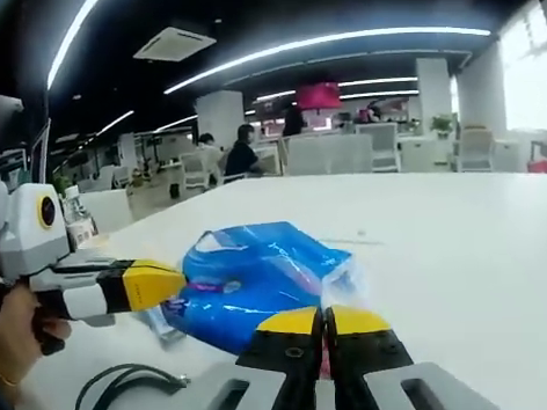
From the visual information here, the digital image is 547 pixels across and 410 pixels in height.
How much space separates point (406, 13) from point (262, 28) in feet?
7.228

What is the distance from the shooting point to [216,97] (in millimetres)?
4963

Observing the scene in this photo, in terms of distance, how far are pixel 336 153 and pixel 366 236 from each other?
87.6cm

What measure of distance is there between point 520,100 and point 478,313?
4160 mm

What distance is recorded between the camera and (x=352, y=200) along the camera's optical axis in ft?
2.042

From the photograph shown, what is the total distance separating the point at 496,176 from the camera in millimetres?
602

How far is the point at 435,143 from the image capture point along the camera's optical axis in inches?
98.76

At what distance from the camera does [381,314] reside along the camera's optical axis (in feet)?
0.734

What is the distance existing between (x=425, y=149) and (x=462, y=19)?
2.509 meters

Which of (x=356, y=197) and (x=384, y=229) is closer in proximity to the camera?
(x=384, y=229)

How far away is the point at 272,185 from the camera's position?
959 millimetres

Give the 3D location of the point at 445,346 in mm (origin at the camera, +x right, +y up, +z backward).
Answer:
(146, -132, -153)

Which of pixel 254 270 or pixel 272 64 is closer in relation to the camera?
pixel 254 270

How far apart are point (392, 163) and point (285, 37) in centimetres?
284.3

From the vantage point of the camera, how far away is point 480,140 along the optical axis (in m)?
2.039

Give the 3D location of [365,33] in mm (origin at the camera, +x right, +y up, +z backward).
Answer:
(1383, 2867, -3128)

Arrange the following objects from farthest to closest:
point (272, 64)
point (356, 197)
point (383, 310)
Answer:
point (272, 64), point (356, 197), point (383, 310)

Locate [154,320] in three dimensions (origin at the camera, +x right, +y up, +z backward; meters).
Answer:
(-0.143, -0.130, -0.238)

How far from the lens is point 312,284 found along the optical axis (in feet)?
0.422

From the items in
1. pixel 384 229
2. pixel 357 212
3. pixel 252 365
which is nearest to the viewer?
pixel 252 365

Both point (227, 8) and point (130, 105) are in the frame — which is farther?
point (130, 105)

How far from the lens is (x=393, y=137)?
85.82 inches

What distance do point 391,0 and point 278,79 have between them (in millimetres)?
3126
